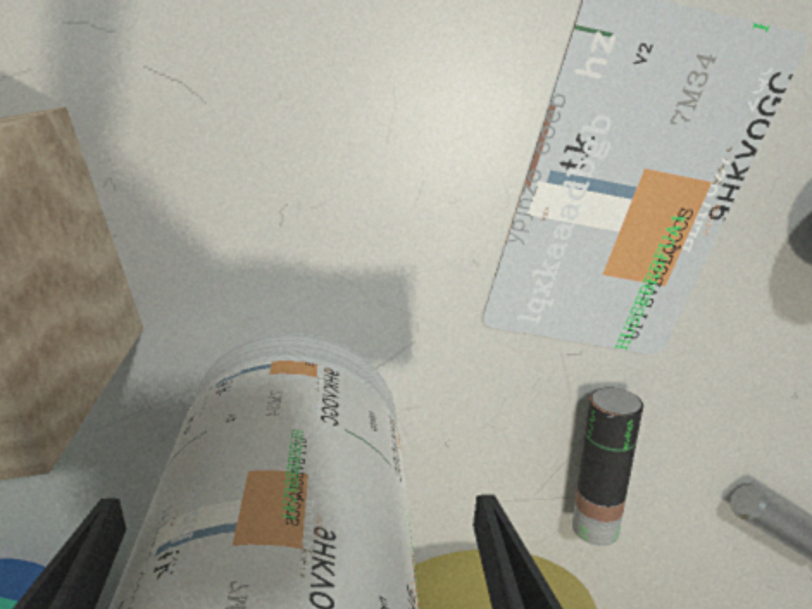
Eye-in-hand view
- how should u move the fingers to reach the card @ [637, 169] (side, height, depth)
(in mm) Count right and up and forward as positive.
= +83, +54, +59
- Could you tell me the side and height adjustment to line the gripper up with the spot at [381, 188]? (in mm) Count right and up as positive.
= +19, +50
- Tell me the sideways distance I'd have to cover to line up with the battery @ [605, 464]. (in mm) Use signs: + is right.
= +84
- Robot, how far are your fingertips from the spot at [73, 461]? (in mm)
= 101
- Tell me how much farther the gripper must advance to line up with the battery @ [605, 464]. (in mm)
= 42
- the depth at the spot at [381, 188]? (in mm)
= 154
